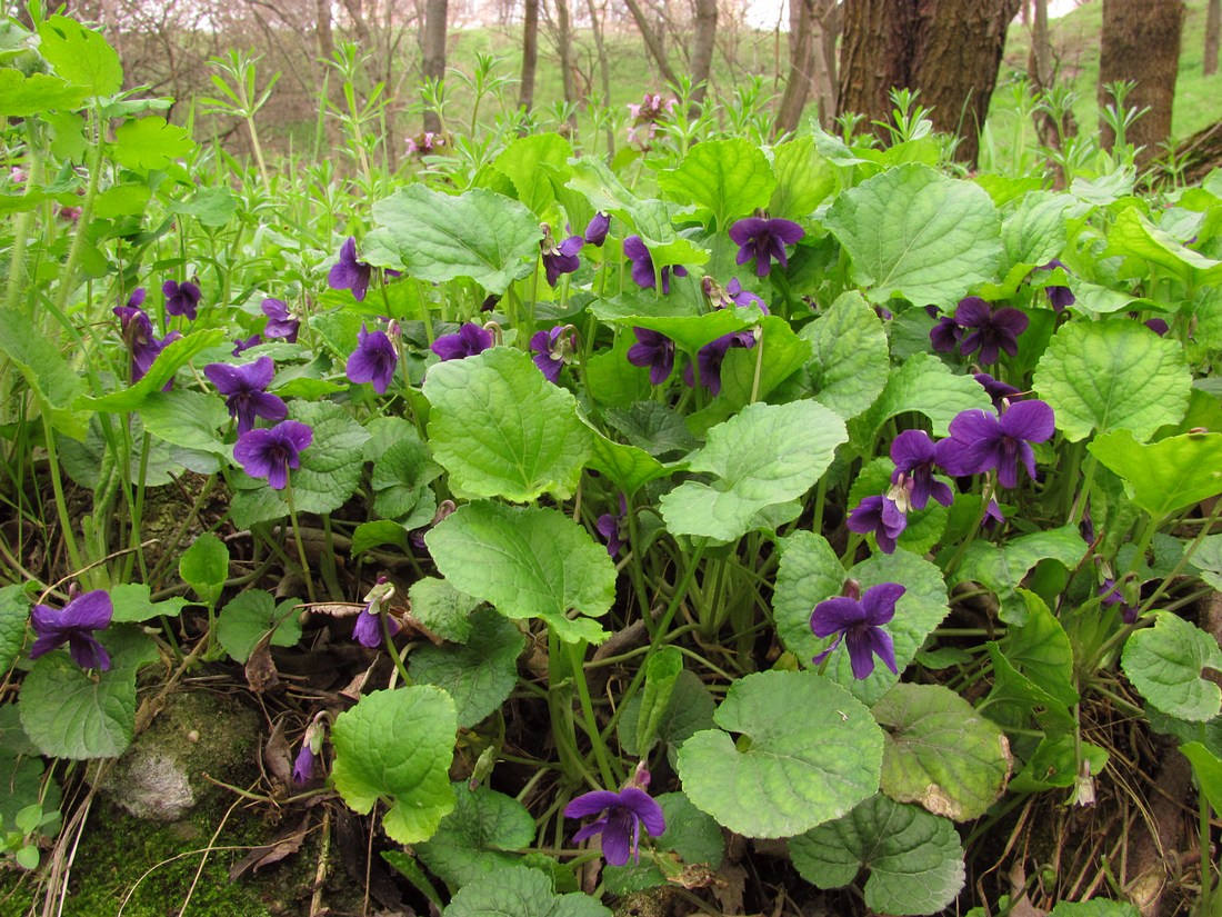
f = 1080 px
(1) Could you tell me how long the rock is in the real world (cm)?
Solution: 4.4 centimeters
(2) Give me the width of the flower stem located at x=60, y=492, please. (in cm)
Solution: 0.2 centimeters
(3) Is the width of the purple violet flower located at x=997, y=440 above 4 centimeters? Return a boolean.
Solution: false
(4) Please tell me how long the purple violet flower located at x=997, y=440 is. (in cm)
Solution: 3.0 centimeters
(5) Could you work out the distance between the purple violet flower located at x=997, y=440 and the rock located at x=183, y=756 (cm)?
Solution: 22.6 centimeters
